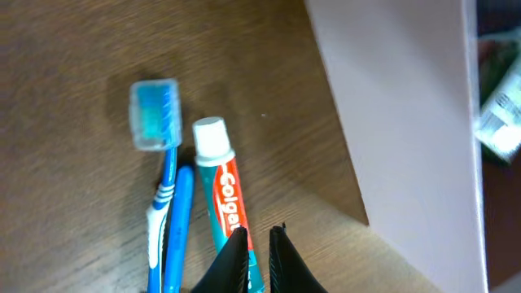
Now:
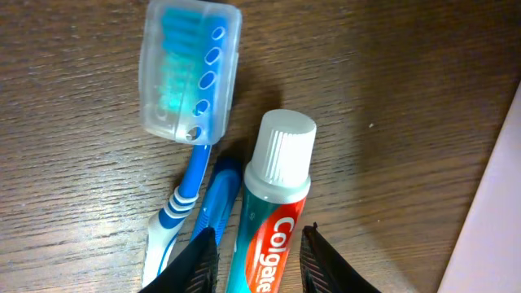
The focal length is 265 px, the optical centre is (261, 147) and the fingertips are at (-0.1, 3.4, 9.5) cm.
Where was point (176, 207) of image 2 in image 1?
[162, 195]
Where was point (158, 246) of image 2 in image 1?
[155, 222]
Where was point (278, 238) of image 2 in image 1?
[227, 190]
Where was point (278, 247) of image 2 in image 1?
[231, 197]
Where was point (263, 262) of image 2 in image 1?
[226, 211]
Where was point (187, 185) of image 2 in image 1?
[166, 178]
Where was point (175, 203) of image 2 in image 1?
[161, 192]
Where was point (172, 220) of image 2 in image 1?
[161, 203]
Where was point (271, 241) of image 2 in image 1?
[223, 192]
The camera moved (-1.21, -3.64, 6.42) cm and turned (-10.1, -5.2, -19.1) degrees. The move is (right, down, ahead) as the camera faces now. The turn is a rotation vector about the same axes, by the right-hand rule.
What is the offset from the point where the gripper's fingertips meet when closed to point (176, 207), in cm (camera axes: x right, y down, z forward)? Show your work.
Match in image 1: (162, 195)
Lens distortion: small
Without the rotation = (162, 195) rotated by (10.1, 5.2, 19.1) degrees = (186, 118)
Shift in y = 118 − 207 = -89 px
Pixels from centre = 118 − 147 = -29 px
Depth = (focal length × move down − pixels from centre × move ahead) / shift = (265 × (-3.64) − (-29) × 6.42) / (-89) = (-964.6 − (-186.18)) / (-89) = -778.42 / (-89) = 8.7 cm
Right of the camera = (x − centre x) × depth / focal length = (176 − 261) × 8.7 / 265 = -2.8 cm
Down from the camera = (y − centre y) × depth / focal length = (207 − 147) × 8.7 / 265 = 2.0 cm
From the fingertips = (right, down, depth) − fingertips = (-2.8, 2.0, 8.7) − (-0.1, 3.4, 9.5) = (-2.7, -1.4, -0.8) cm
Between the fingers? maybe
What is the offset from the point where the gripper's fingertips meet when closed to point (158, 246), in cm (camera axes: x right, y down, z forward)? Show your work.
Match in image 1: (155, 222)
Lens distortion: small
Without the rotation = (155, 222) rotated by (10.1, 5.2, 19.1) degrees = (174, 140)
Shift in y = 140 − 246 = -106 px
Pixels from centre = 140 − 147 = -7 px
Depth = (focal length × move down − pixels from centre × move ahead) / shift = (265 × (-3.64) − (-7) × 6.42) / (-106) = (-964.6 − (-44.94)) / (-106) = -919.66 / (-106) = 8.7 cm
Right of the camera = (x − centre x) × depth / focal length = (158 − 261) × 8.7 / 265 = -3.4 cm
Down from the camera = (y − centre y) × depth / focal length = (246 − 147) × 8.7 / 265 = 3.3 cm
From the fingertips = (right, down, depth) − fingertips = (-3.4, 3.3, 8.7) − (-0.1, 3.4, 9.5) = (-3.3, -0.1, -0.8) cm
Between the fingers? maybe
